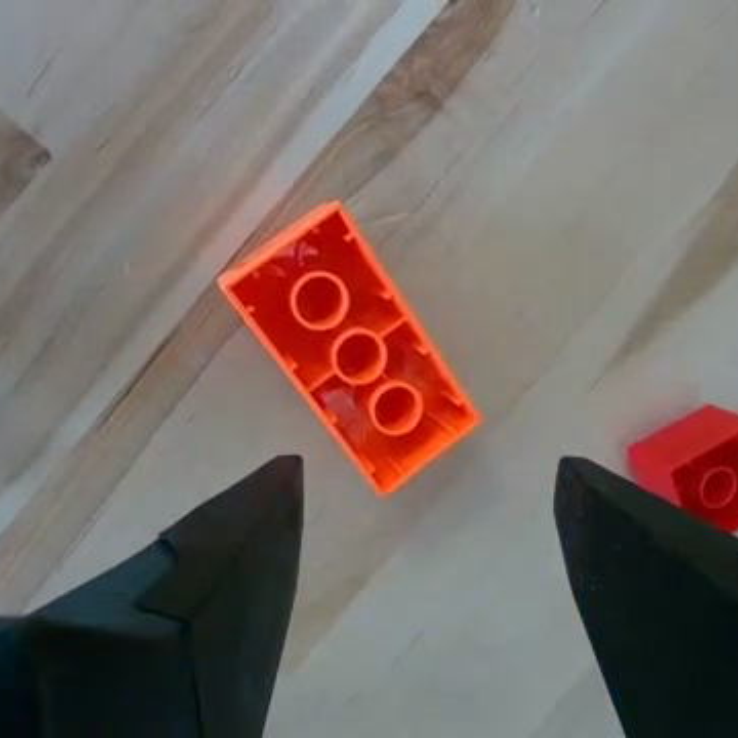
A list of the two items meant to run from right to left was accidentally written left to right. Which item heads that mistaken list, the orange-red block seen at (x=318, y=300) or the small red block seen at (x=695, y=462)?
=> The orange-red block.
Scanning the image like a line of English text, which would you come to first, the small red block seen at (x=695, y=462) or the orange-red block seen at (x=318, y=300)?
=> The orange-red block.
